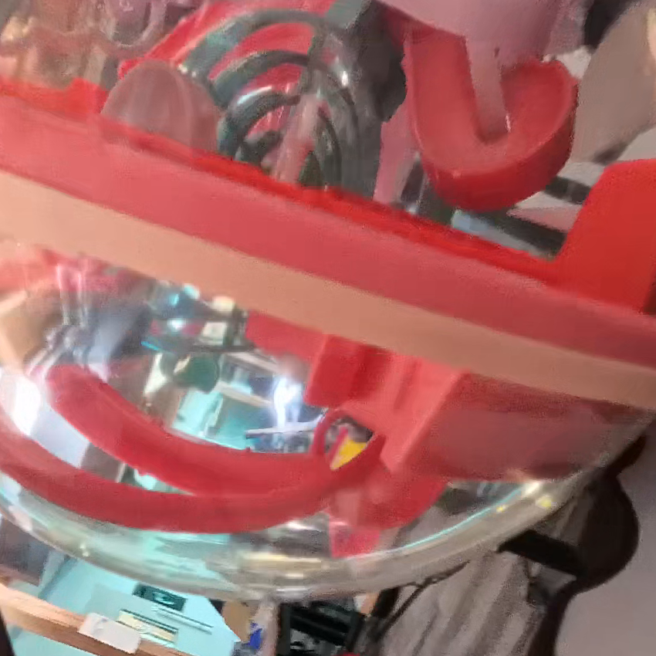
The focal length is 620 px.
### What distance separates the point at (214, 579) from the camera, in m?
0.091

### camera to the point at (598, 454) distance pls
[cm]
8.5

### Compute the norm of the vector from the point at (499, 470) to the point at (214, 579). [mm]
46

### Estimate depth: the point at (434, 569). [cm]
9.5

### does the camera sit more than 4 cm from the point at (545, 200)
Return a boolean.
True

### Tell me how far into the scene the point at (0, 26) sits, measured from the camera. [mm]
71

